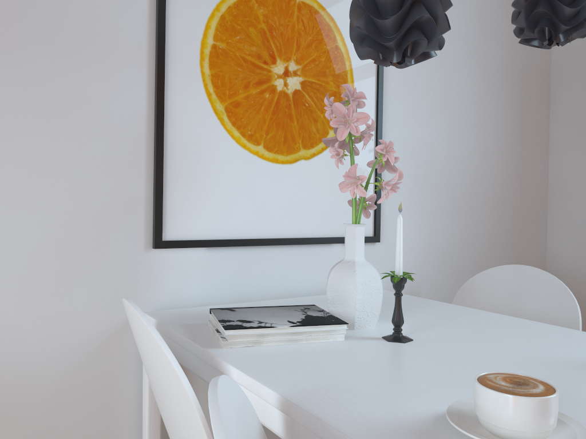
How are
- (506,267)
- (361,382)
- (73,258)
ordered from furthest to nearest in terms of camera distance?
1. (506,267)
2. (73,258)
3. (361,382)

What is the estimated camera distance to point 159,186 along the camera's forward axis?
4.38ft

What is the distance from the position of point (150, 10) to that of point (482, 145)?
1.40m

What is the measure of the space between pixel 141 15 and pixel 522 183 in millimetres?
1730

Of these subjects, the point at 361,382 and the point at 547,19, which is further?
the point at 547,19

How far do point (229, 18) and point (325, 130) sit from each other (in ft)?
1.48

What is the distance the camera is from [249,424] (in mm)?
637

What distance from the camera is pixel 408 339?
1066 millimetres

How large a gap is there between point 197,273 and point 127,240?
22 centimetres

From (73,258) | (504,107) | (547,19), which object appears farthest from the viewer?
(504,107)

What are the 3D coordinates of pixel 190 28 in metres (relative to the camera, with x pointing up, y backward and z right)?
(0.50, -1.38, -0.24)

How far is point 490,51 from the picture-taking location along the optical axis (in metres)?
2.08

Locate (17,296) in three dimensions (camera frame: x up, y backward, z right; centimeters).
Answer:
(-19, -118, -61)

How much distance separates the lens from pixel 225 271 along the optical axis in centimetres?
146

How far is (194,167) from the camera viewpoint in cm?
139

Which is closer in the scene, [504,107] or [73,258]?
[73,258]

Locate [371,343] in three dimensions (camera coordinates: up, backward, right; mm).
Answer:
(-266, -1042, 193)

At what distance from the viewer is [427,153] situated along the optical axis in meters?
1.90

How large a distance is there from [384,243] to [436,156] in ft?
1.35

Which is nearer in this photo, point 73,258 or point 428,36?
point 428,36

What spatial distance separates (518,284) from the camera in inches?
66.0

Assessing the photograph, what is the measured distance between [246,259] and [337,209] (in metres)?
0.36

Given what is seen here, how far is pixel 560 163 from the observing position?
228 cm
